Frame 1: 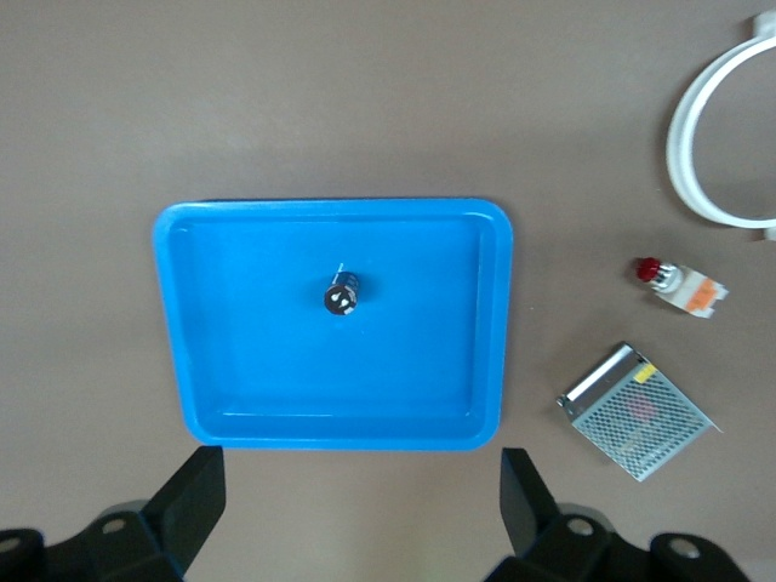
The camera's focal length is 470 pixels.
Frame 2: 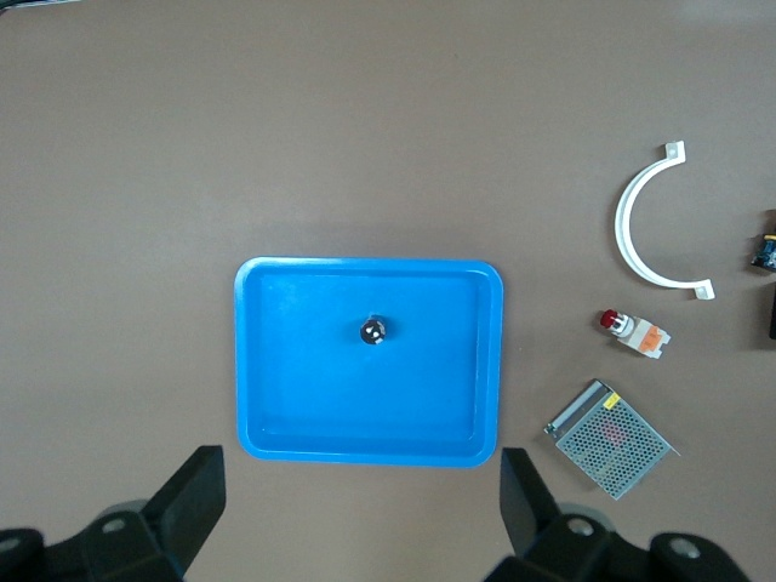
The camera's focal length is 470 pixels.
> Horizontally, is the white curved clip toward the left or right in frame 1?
right
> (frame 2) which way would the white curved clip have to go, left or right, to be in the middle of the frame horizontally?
left
